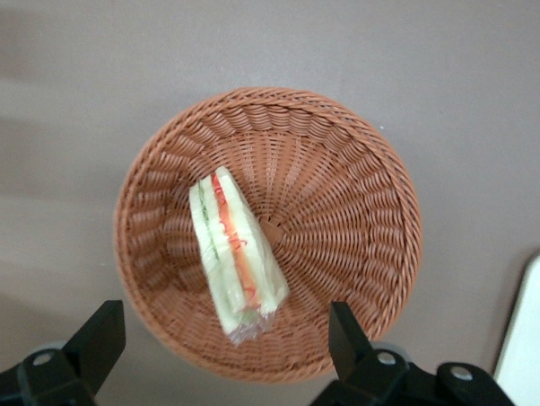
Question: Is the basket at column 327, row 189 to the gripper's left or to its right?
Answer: right

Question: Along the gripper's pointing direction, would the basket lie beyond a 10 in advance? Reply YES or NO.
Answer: NO.

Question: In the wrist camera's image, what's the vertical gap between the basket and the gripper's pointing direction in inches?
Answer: 1.0 up

